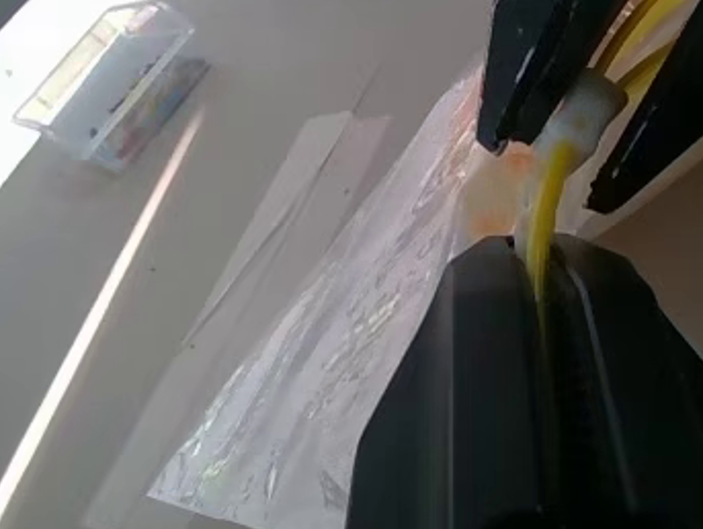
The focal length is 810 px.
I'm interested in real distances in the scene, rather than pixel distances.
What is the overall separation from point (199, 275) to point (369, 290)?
0.133m

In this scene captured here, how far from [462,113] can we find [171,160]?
0.722 feet

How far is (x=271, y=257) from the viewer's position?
1.026 feet

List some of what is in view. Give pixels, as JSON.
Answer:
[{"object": "clear plastic bag", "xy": [331, 357]}]

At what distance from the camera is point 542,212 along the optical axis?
3.44 inches

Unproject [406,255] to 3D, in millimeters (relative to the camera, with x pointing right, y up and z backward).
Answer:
(15, 2, -226)

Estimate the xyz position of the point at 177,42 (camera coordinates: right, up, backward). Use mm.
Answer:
(-101, 130, -480)

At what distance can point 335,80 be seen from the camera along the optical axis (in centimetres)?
36.8

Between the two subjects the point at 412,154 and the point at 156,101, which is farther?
the point at 156,101

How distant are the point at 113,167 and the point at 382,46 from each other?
0.657 ft

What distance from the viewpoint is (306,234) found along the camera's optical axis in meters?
0.304

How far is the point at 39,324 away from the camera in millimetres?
429

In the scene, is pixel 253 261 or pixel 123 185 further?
pixel 123 185

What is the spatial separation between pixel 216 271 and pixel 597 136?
253mm

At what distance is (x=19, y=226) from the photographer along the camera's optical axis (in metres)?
0.547

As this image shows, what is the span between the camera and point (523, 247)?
0.088 m

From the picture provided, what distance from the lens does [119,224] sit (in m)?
0.441
